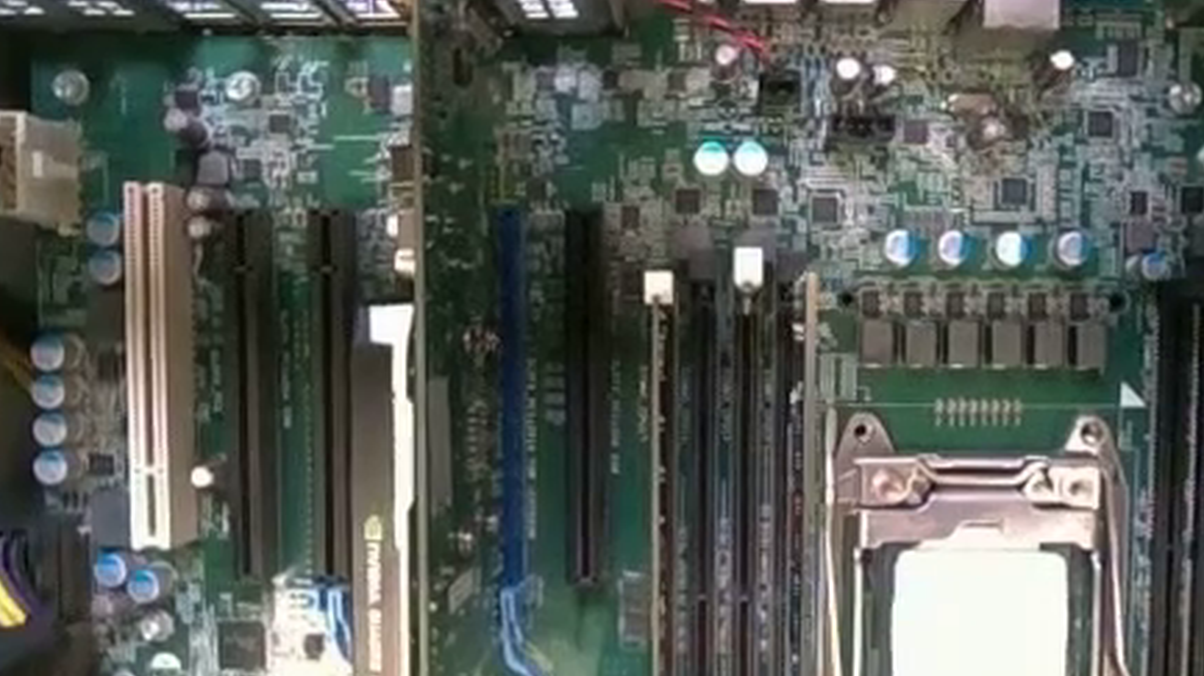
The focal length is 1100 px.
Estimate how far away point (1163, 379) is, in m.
0.267
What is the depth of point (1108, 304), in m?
0.267
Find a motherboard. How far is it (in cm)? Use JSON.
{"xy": [538, 410], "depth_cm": 27.0}
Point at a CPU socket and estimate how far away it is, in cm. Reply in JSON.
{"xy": [977, 596], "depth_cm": 26.6}
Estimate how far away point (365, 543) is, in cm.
20.2
